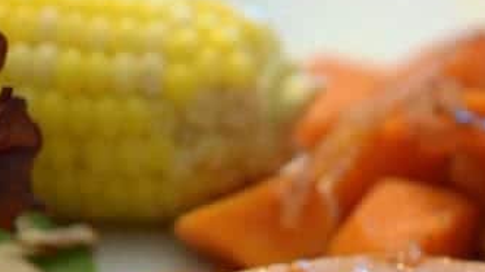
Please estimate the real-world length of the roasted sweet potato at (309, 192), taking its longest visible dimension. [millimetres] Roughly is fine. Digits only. 46
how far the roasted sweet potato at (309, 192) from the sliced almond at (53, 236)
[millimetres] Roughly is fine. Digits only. 47
